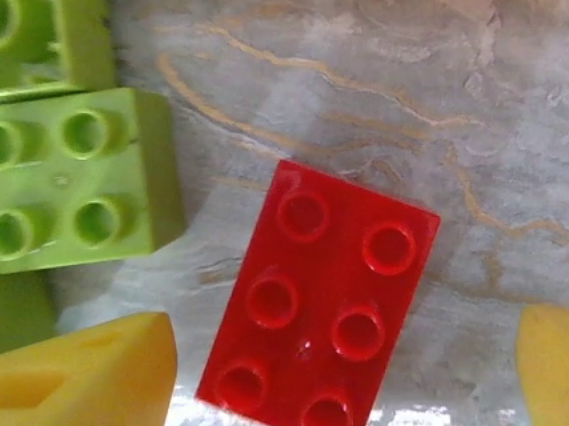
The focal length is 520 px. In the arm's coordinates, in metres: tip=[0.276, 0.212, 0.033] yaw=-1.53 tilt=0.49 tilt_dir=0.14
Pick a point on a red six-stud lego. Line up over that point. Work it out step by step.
Red six-stud lego: pixel (319, 304)
Spot straight below the gripper: (346, 334)
Offset right in the image ≈ -0.006 m
Offset up in the image ≈ 0.004 m
Image right, in the arm's axes = (cos(yaw), sin(yaw)) = (cos(-1.53), sin(-1.53)) = (0.041, -0.999)
Image up, in the arm's axes = (-sin(yaw), cos(yaw)) = (0.999, 0.041)
Move = offset right × image right + offset up × image up = -0.006 × (0.041, -0.999) + 0.004 × (0.999, 0.041) = (0.004, 0.006) m
Target = tip + move = (0.276, 0.212) + (0.004, 0.006) = (0.280, 0.218) m
Distance to move = √(0.004² + 0.006²) = 0.007 m
Lined up before moving (within 0.02 m)? 0.007 < 0.02, so yes
